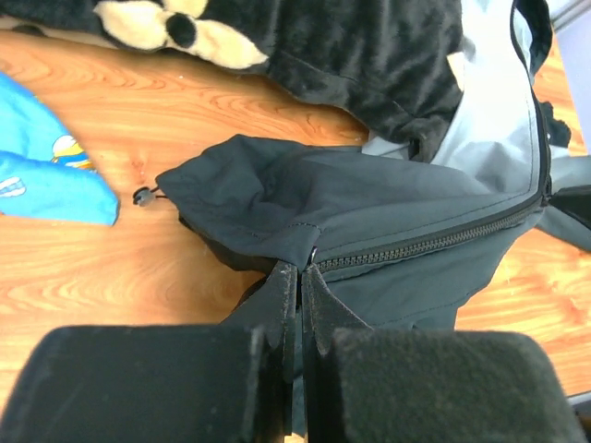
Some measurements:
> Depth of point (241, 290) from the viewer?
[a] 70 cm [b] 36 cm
b
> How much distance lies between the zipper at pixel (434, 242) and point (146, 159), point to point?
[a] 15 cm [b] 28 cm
b
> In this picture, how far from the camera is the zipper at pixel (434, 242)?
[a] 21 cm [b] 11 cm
a
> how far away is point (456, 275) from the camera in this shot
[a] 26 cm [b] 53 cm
a
